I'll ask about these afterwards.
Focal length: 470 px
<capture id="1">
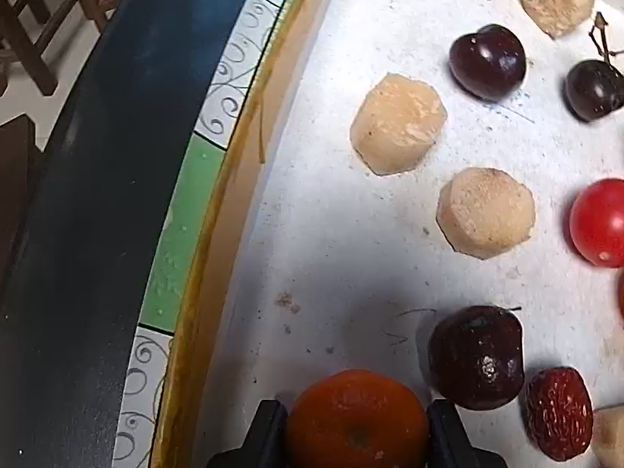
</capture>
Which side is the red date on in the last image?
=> right
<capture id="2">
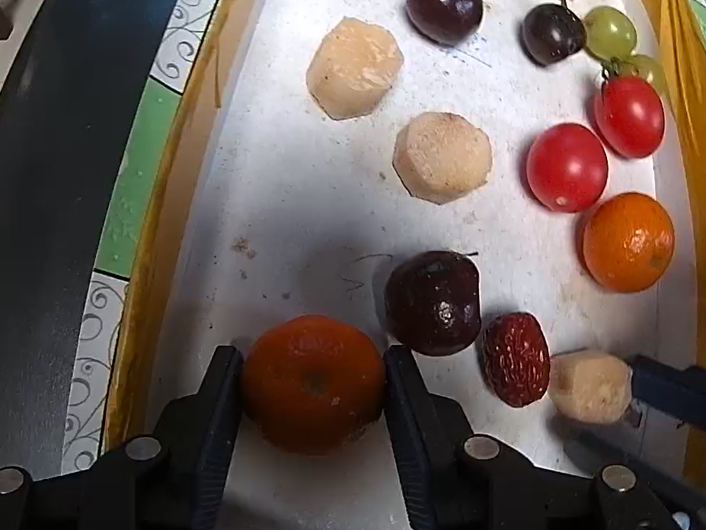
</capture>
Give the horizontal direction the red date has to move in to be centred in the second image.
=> left
